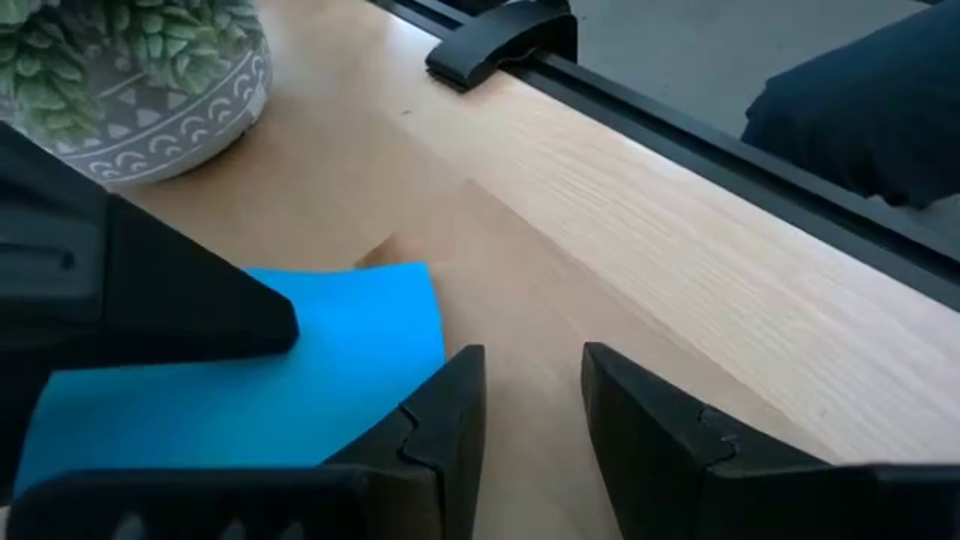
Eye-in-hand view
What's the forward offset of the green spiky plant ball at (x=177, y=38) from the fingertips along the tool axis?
about 3.9 cm
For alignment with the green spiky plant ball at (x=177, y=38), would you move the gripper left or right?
left
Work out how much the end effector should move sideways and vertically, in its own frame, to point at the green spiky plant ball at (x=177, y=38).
8.9 cm to the left and 7.0 cm up
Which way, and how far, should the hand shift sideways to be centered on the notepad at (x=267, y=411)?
5.5 cm to the left
